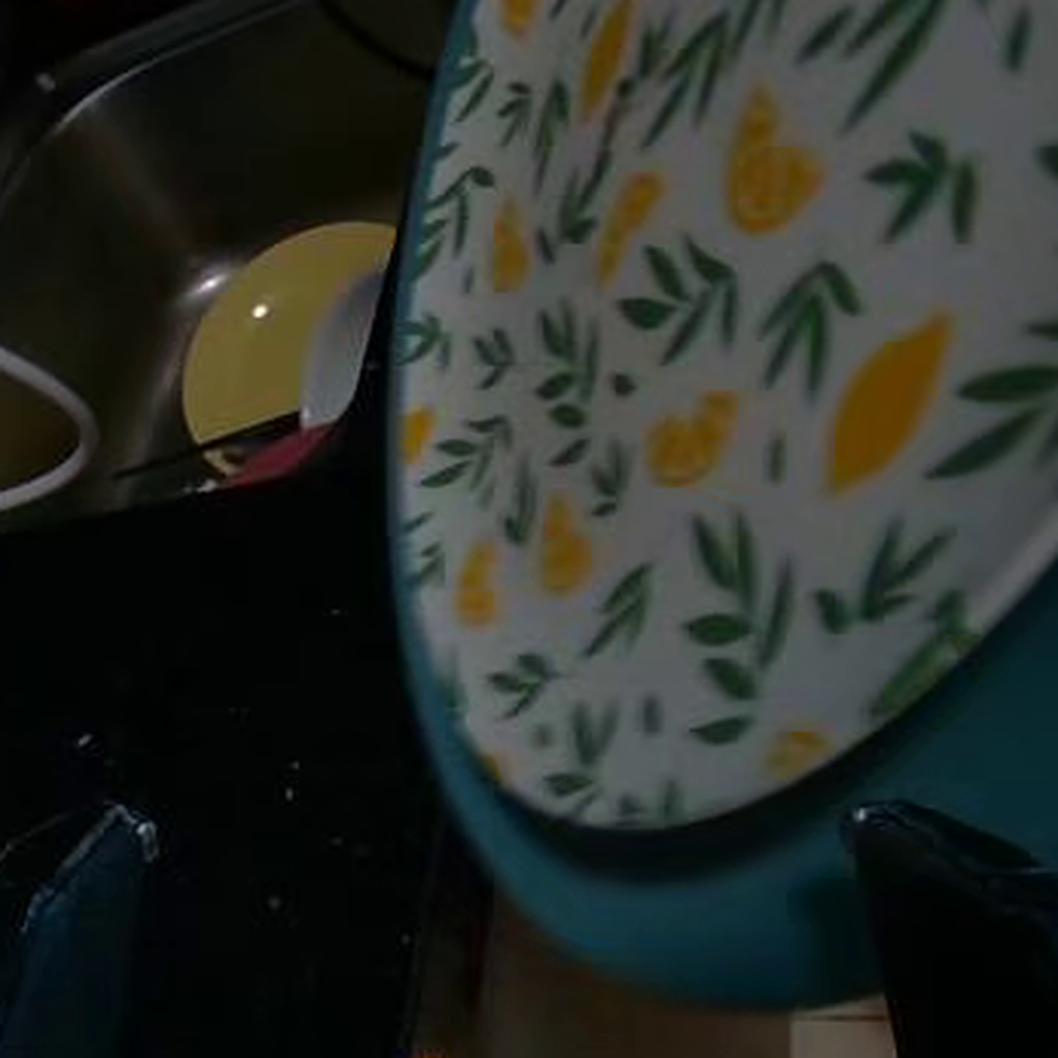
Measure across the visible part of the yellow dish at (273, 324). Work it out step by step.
Real size ≈ 18.9 cm
Edge pixels: (204, 441), (333, 223)
Size in pixels = √((333 − 204)² + (441 − 223)²) = 253 px
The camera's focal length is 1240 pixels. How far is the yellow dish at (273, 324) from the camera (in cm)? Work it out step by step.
Distance = focal length × real size ÷ size in pixels = 1240 × 18.9 ÷ 253 = 92.6 cm
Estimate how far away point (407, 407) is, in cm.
26.3
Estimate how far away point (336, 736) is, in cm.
38.8
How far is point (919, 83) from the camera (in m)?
0.140
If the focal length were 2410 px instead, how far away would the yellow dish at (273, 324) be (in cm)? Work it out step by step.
Distance = focal length × real size ÷ size in pixels = 2410 × 18.9 ÷ 253 = 180.0 cm
